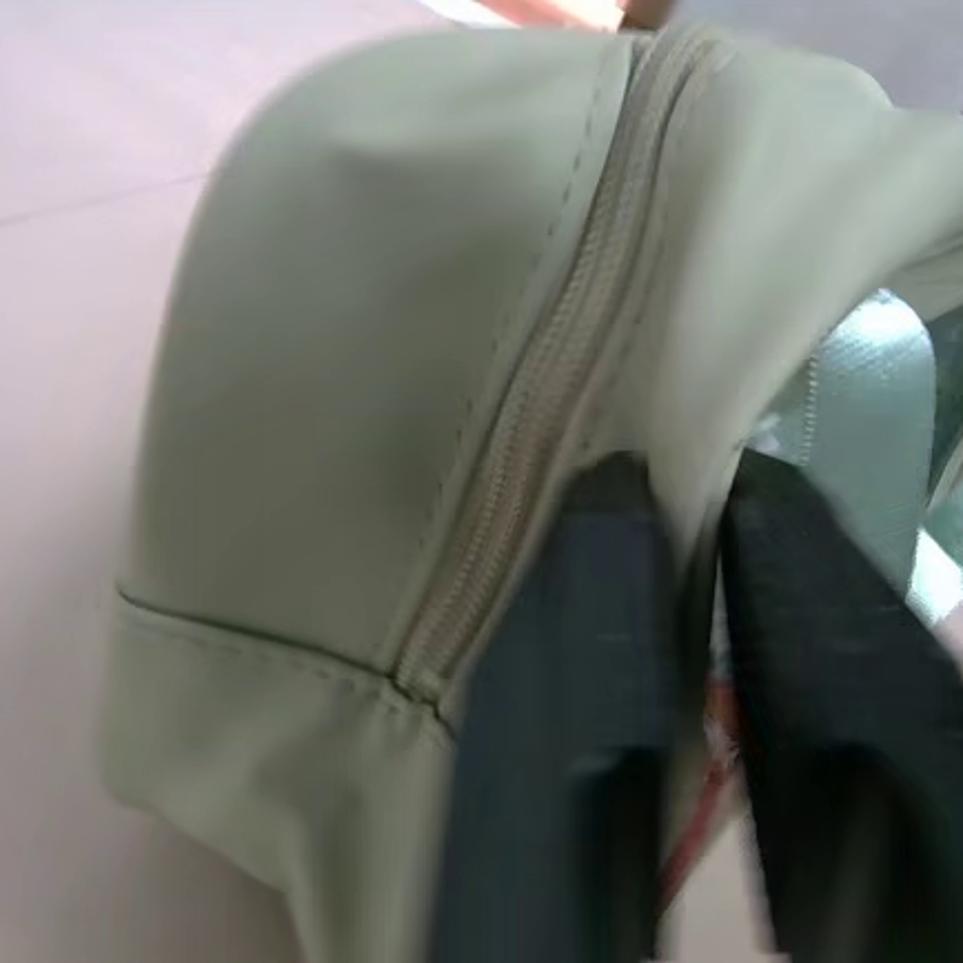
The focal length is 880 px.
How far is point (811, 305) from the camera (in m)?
0.096
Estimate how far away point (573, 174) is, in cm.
10.3
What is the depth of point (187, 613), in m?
0.115
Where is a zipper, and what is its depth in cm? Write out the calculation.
Location: (511, 475)
Edge pixels: (432, 698), (692, 30)
Size in the image = √((692 − 432)² + (698 − 30)²) = 717 px
Real size ≈ 9.4 cm
Depth = focal length × real size ÷ size in the image = 880 × 9.4 ÷ 717 = 11.5 cm
